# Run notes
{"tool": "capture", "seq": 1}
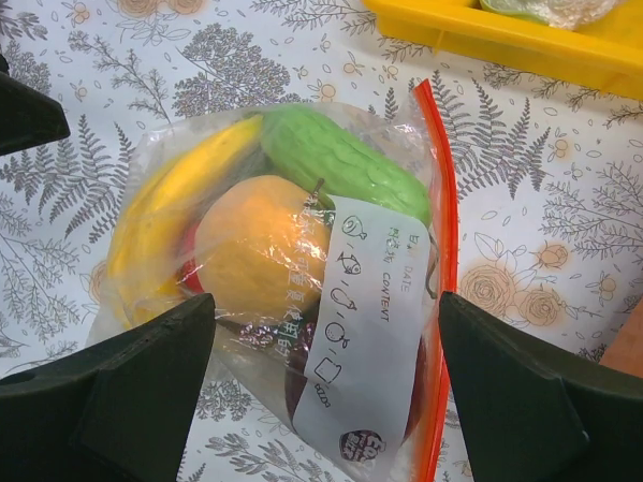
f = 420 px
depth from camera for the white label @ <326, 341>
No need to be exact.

7 inches or so.

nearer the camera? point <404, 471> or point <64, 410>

Closer: point <64, 410>

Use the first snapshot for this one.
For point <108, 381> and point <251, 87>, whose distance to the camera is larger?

It's point <251, 87>.

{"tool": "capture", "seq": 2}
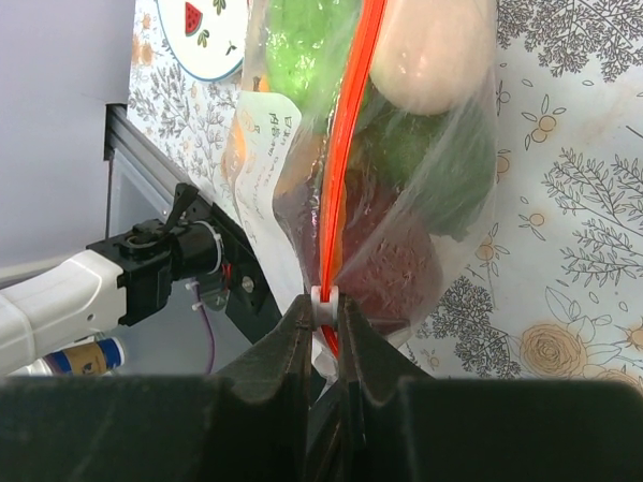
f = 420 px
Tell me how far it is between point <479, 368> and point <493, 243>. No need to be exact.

Just about 4 inches.

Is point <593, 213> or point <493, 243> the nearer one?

Closer: point <593, 213>

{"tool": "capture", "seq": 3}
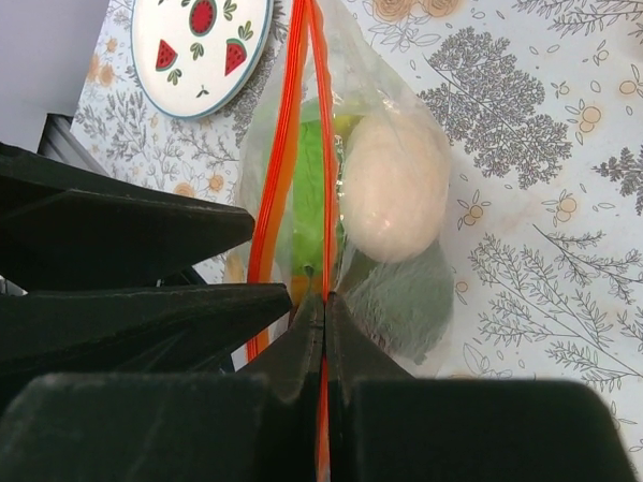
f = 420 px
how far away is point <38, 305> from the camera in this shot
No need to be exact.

Roughly 4 inches.

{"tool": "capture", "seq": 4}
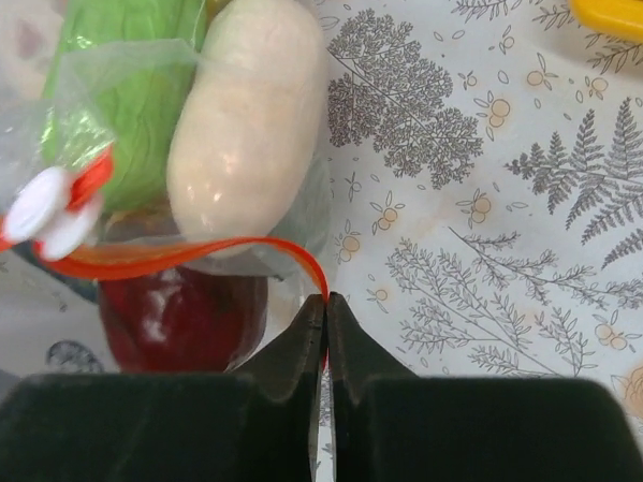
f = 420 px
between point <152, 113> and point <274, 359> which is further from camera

Point <152, 113>, I'd say.

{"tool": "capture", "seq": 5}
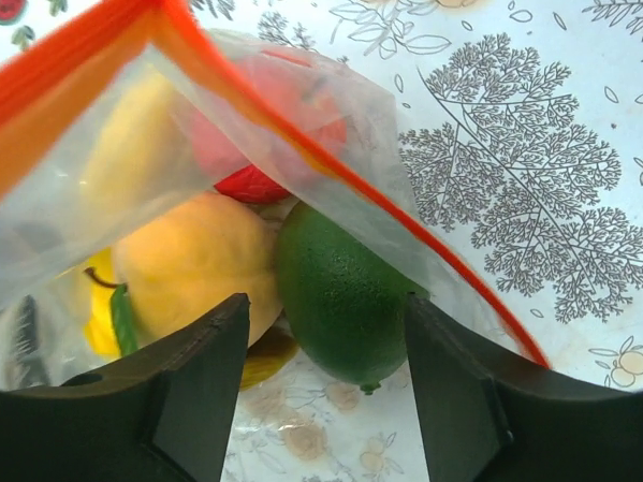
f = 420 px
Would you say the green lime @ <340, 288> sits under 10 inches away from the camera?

Yep.

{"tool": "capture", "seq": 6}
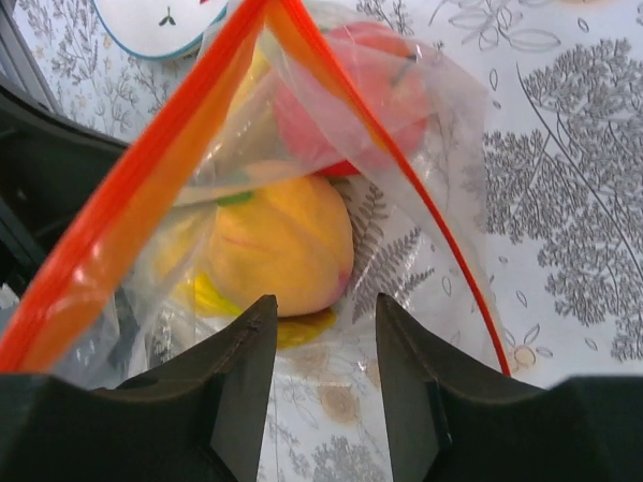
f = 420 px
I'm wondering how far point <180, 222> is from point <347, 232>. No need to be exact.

Close to 3 inches.

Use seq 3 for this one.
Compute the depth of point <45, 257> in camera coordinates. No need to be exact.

Depth: 5 inches.

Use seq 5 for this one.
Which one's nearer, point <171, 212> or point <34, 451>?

Point <34, 451>.

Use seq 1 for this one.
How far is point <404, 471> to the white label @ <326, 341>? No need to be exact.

I'd say 3 inches.

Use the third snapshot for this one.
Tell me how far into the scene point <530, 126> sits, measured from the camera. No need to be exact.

That's 11 inches.

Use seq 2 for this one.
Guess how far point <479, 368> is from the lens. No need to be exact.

Its depth is about 12 inches.

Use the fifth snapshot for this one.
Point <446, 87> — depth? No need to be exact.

I'd estimate 8 inches.

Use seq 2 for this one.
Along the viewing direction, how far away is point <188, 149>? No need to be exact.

Close to 21 inches.

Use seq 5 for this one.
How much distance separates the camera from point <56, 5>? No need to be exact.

It's roughly 11 inches from the lens.

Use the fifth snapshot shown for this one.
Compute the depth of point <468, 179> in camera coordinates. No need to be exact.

It's 8 inches away.

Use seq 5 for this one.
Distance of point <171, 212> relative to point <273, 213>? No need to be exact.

approx 2 inches

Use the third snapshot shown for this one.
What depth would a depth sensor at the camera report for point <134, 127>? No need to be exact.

Maybe 21 inches.

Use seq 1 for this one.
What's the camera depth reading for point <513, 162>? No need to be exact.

I'd estimate 12 inches.

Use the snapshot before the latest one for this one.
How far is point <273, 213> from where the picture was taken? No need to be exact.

It's about 8 inches away.

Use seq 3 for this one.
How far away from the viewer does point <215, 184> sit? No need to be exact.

Maybe 18 inches.

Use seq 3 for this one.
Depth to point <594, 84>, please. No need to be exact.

11 inches.

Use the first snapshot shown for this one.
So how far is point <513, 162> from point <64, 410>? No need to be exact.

About 13 inches.

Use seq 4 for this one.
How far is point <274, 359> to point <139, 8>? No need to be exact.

Looks like 6 inches.

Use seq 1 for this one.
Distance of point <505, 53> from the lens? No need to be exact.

Close to 12 inches.

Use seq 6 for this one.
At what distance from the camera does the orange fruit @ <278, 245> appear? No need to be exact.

About 8 inches.

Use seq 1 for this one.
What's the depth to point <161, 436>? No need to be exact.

Looks like 4 inches.

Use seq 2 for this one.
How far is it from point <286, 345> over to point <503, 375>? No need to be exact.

That's roughly 10 inches.

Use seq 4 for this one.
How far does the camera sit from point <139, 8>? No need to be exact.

Roughly 7 inches.

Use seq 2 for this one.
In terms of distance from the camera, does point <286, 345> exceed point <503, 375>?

Nope.

